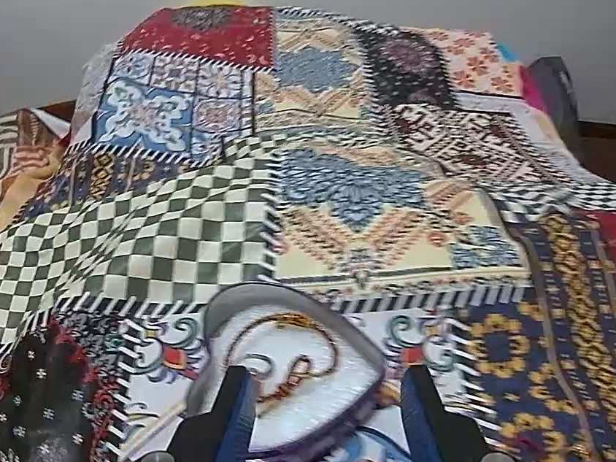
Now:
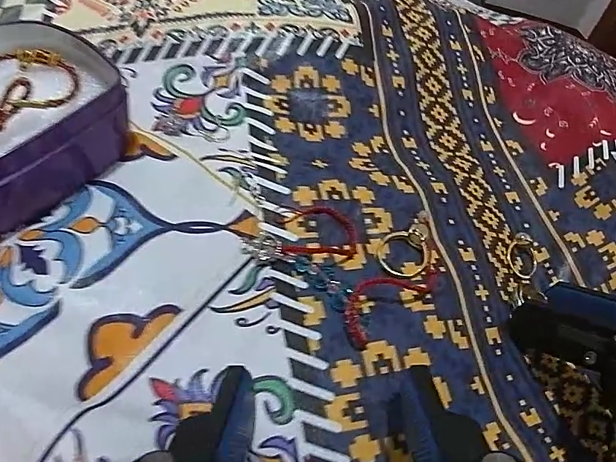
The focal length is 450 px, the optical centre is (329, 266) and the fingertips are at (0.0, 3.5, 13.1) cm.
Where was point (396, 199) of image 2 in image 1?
[564, 420]
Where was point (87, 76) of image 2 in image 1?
[343, 343]
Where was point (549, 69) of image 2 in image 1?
out of view
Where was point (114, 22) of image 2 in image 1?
[336, 272]
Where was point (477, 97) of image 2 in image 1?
[613, 310]
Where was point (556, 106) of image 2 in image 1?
out of view
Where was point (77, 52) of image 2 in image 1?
[330, 320]
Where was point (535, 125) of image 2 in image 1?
out of view
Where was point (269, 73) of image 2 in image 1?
[468, 321]
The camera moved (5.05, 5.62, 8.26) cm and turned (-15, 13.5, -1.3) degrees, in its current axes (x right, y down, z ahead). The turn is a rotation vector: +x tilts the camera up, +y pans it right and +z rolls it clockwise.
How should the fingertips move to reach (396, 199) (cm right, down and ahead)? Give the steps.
Match in image 1: (564, 420)
Lens distortion: too large to triangulate
Estimated depth ≈ 18.6 cm
Right of the camera = (x - centre x) * depth / focal length = (396 - 329) * 18.6 / 450 = 2.8 cm
Down from the camera = (y - centre y) * depth / focal length = (199 - 266) * 18.6 / 450 = -2.8 cm
Offset = (right, down, depth) - fingertips = (2.8, -2.8, 18.6) - (0.0, 3.5, 13.1) = (2.8, -6.3, 5.5) cm
Between the fingers? no
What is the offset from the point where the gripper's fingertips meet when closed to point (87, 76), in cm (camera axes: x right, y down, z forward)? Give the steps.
Match in image 1: (343, 343)
Lens distortion: too large to triangulate
Estimated depth ≈ 15.0 cm
Right of the camera ≈ -9.7 cm
Down from the camera ≈ -7.6 cm
Offset = (right, down, depth) - fingertips = (-9.7, -7.6, 15.0) - (0.0, 3.5, 13.1) = (-9.7, -11.1, 1.9) cm
Between the fingers? no
